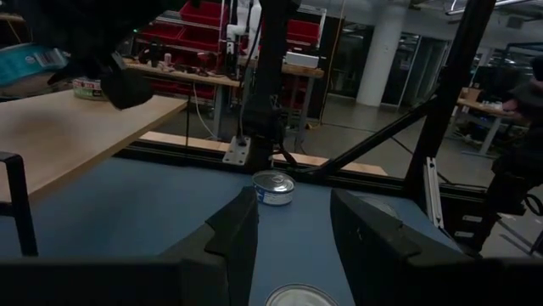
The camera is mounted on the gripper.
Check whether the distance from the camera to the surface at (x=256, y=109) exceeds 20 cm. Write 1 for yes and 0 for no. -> 1
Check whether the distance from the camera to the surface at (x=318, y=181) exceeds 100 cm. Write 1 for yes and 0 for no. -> 0
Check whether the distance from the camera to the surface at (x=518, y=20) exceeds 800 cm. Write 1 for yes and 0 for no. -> 0
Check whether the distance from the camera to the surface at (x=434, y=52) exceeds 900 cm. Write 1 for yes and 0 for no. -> 0
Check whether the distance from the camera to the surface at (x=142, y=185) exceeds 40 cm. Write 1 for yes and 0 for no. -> 1
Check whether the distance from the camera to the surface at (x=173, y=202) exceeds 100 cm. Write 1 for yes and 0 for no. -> 0
